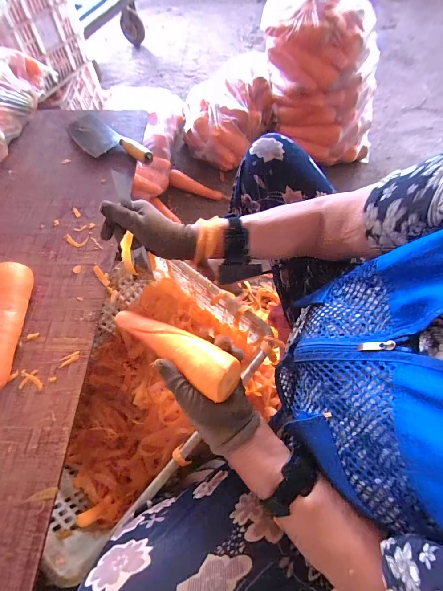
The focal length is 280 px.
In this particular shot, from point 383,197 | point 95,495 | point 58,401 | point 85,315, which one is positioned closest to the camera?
point 383,197

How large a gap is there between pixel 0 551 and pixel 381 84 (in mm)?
1726

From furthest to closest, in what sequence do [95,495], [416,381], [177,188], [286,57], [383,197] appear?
1. [177,188]
2. [286,57]
3. [95,495]
4. [383,197]
5. [416,381]

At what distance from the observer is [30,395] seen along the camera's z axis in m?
0.41

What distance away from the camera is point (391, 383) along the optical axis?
254 millimetres

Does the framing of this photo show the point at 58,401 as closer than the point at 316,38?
Yes

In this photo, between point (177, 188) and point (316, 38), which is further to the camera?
point (177, 188)

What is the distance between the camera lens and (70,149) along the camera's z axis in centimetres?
62.9

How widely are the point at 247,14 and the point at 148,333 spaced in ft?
5.58

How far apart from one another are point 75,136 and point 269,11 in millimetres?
607

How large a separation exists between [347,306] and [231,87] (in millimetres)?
935

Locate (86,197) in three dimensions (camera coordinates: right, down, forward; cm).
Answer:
(-29.1, -20.9, 57.6)

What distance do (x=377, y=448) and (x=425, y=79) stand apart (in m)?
1.56

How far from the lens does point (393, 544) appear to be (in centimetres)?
24.0

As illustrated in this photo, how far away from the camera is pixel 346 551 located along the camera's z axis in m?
0.28

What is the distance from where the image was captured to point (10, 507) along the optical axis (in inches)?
14.07

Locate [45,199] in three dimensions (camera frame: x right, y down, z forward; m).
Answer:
(-0.387, -0.210, 0.584)

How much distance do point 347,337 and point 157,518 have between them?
1.001 feet

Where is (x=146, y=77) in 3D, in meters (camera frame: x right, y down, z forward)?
(-0.356, -1.015, 1.269)

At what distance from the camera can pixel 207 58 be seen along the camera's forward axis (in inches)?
50.58

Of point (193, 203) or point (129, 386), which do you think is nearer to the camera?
point (129, 386)

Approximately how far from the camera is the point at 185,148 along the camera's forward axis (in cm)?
103.3

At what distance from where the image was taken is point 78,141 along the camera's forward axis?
2.068 feet
